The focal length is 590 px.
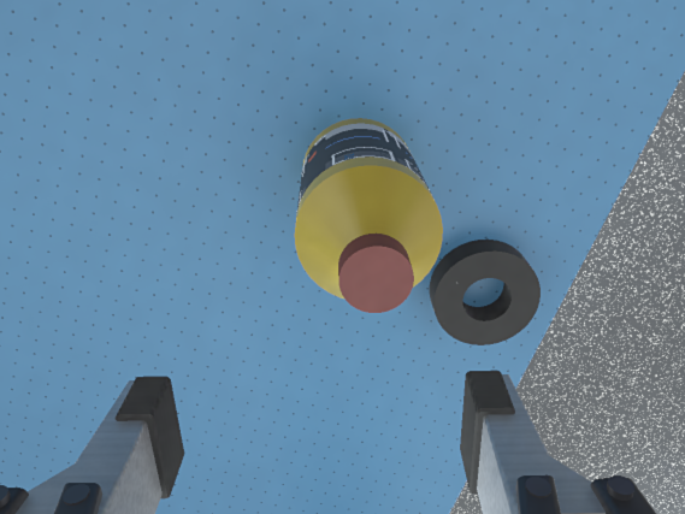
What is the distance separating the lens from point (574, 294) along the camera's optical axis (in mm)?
1235

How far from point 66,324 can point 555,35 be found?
1.182 feet

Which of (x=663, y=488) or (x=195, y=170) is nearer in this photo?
(x=195, y=170)

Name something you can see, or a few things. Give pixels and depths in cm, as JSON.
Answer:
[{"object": "bottle", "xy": [365, 216], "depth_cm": 24.8}]

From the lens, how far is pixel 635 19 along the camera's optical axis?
0.331m

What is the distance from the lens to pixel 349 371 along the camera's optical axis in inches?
16.84

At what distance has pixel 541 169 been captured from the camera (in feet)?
1.204

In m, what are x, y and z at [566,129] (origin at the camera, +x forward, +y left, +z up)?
(0.357, -0.136, 0.078)

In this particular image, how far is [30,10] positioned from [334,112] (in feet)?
0.568

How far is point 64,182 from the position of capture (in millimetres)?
363

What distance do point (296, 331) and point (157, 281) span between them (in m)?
0.099

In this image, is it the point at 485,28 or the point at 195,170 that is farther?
the point at 195,170

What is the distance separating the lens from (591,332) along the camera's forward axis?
1.277 meters

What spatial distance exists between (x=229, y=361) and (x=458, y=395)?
169 mm

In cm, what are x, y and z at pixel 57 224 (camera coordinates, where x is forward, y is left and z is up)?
(37.4, 17.9, 2.0)

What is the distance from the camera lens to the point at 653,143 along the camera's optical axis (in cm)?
110.2

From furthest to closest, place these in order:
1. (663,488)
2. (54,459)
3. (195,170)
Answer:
(663,488)
(54,459)
(195,170)

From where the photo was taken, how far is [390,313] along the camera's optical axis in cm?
40.8
